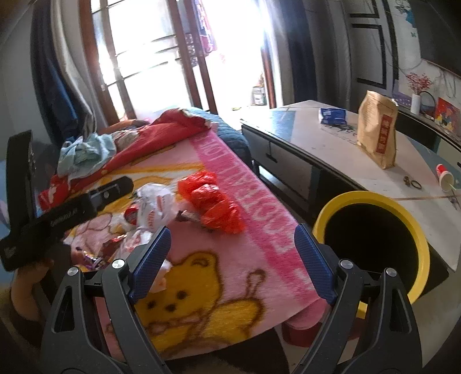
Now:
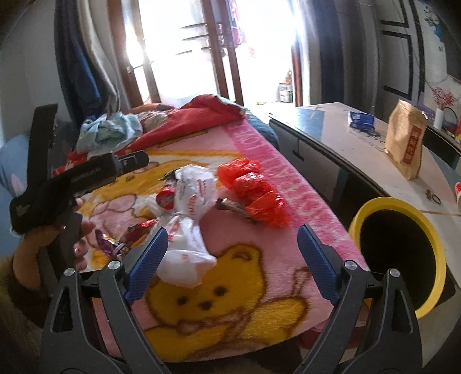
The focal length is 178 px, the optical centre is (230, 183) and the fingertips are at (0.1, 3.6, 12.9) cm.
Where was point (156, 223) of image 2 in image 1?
[125, 238]
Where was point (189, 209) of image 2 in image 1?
[149, 223]
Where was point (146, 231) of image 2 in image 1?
[117, 246]
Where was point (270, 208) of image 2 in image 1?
[223, 216]
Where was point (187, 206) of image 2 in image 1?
[147, 221]
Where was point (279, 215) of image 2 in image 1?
[233, 222]
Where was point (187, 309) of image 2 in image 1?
[156, 311]
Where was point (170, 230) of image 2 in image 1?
[132, 243]
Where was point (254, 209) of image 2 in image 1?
[207, 219]
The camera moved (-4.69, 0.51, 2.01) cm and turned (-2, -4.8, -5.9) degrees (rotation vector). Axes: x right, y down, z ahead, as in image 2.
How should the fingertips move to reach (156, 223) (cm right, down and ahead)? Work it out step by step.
Match in image 1: (125, 238)
Lens distortion: too large to triangulate
Depth by eye ≈ 22.4 cm
Right of the camera ≈ -10.2 cm
Down from the camera ≈ 5.6 cm
From the fingertips = (right, down, depth) − fingertips = (-10.2, 5.6, 22.4) − (0.1, 3.6, 12.9) = (-10.3, 2.0, 9.5) cm
Between the fingers? no
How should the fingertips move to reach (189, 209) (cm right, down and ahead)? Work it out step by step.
Match in image 1: (149, 223)
Lens distortion: too large to triangulate
Depth by eye ≈ 20.9 cm
Right of the camera ≈ -5.0 cm
Down from the camera ≈ 3.2 cm
From the fingertips = (right, down, depth) − fingertips = (-5.0, 3.2, 20.9) − (0.1, 3.6, 12.9) = (-5.1, -0.4, 8.0) cm
Between the fingers? no
